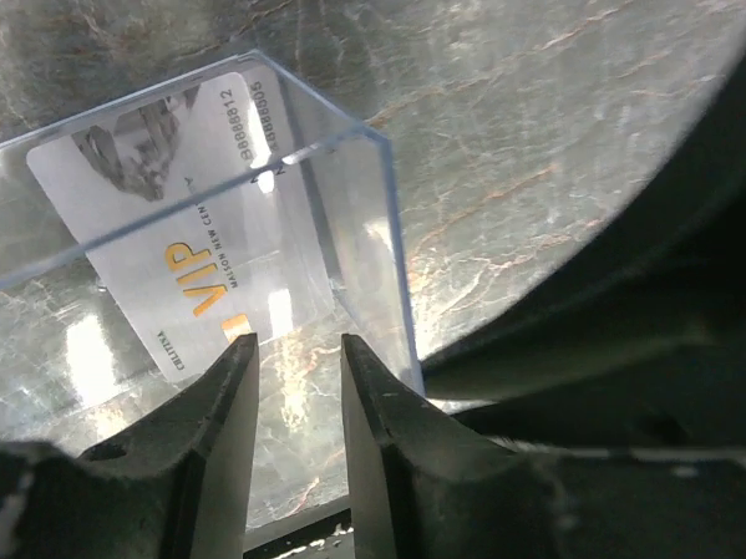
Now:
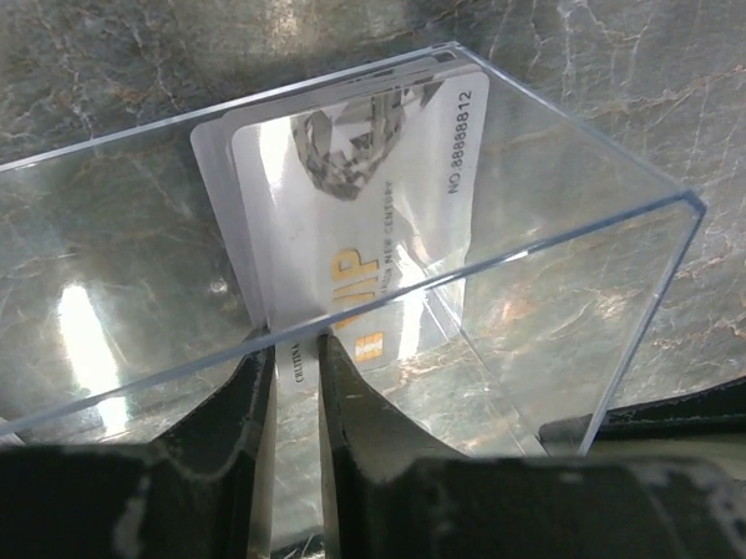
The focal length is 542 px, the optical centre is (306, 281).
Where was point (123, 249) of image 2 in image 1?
[12, 253]
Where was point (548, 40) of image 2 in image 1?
[346, 39]
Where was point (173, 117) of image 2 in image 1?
[29, 135]
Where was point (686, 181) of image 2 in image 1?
[530, 150]
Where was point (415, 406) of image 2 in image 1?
[334, 386]
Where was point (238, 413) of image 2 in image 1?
on the gripper
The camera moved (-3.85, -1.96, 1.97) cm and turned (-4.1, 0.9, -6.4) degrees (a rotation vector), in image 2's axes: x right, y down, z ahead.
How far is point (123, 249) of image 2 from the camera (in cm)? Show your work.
Match in image 1: (12, 253)
Lens distortion: small
Without the rotation = (12, 253) rotated by (4.1, -0.9, 6.4) degrees = (6, 180)
Shift in x = 6 - 123 = -117 px
Pixels from centre = 6 - 306 = -300 px
Depth = (focal length * move right - pixels from centre * move ahead) / shift = (542 * (-3.85) - (-300) * 1.97) / (-117) = (-2086.7 - (-591)) / (-117) = -1495.7 / (-117) = 12.8 cm
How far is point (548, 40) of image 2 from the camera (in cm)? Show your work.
Match in image 1: (346, 39)
Lens distortion: small
Without the rotation = (346, 39) rotated by (4.1, -0.9, 6.4) degrees = (369, -3)
Shift in x = 369 - 548 = -179 px
Pixels from centre = 369 - 306 = 63 px
Depth = (focal length * move right - pixels from centre * move ahead) / shift = (542 * (-3.85) - 63 * 1.97) / (-179) = (-2086.7 - 124.11) / (-179) = -2210.81 / (-179) = 12.4 cm
